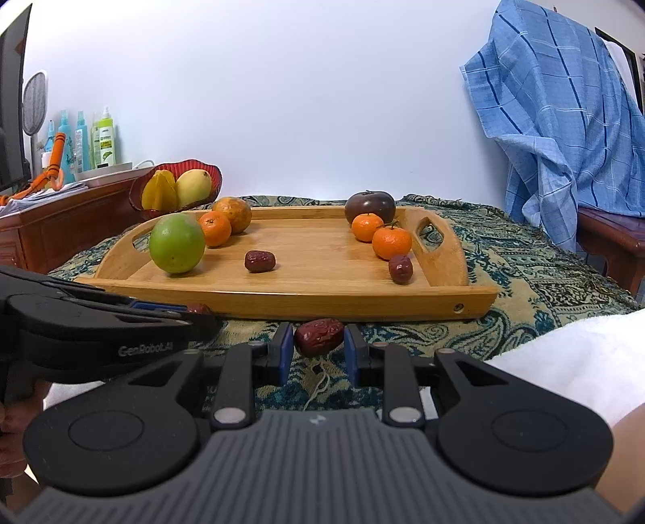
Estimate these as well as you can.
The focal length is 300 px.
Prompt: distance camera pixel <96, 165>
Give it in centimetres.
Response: roughly 66.3 centimetres

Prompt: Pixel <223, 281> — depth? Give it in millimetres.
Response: roughly 265 millimetres

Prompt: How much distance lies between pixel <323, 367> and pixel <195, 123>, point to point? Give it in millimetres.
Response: roughly 818 millimetres

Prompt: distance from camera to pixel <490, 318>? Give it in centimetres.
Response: roughly 20.9 centimetres

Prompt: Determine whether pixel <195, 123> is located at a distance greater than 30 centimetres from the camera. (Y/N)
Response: Y

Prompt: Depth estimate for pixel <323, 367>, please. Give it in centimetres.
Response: roughly 18.3 centimetres

